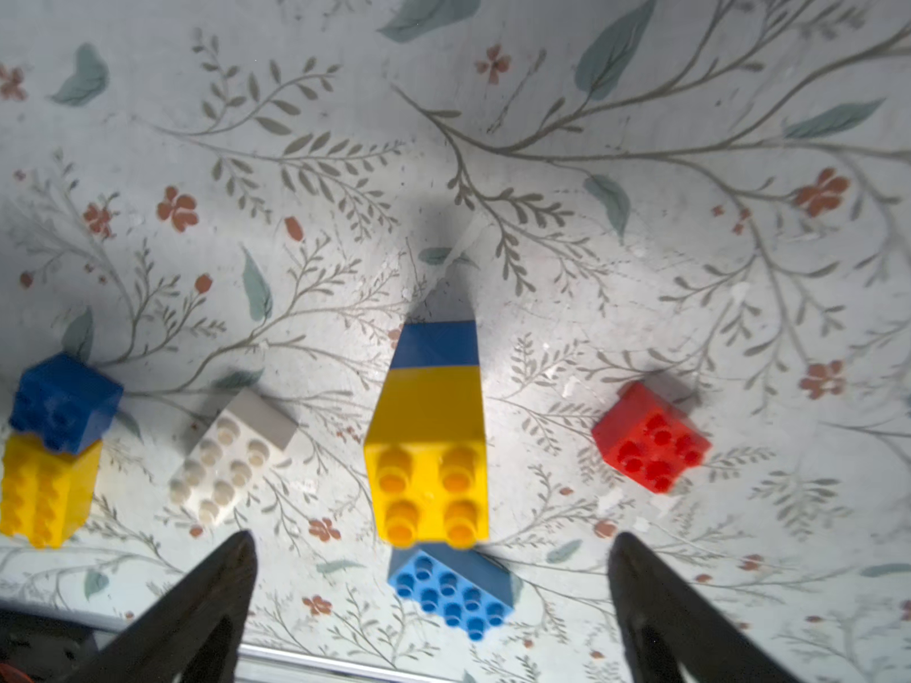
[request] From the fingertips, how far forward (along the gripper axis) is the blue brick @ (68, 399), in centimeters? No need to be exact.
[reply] 8 centimeters
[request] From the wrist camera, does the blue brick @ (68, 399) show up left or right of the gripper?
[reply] left
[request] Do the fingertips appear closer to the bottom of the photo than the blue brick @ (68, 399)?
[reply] yes
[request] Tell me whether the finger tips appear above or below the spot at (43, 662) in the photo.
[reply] above
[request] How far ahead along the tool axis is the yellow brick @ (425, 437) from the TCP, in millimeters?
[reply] 14 millimeters
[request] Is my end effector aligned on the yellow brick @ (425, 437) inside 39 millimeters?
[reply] yes
